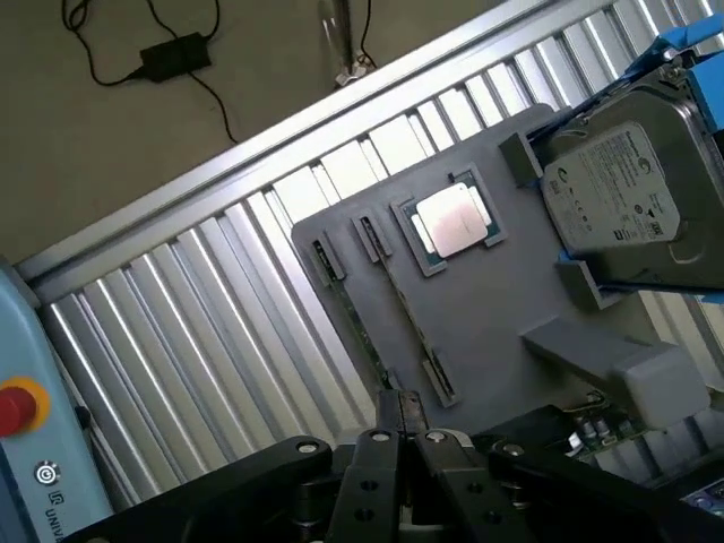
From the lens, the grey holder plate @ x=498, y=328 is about 32.1 cm away.
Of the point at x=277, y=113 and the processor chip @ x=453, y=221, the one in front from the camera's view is the processor chip @ x=453, y=221.
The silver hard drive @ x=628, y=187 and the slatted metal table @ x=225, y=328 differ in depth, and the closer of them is the silver hard drive.
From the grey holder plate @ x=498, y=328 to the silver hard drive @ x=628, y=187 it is 13.5 cm.
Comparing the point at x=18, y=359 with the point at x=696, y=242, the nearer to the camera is the point at x=696, y=242.
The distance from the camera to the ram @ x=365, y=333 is 31.9 cm.
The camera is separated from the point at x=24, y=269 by 33.2 cm.
